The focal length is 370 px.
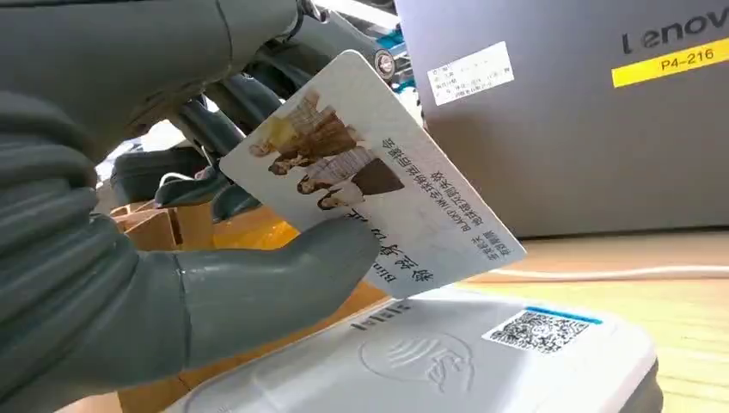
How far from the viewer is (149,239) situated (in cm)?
15.6

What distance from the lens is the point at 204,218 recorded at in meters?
0.174

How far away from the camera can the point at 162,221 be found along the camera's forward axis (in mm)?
160
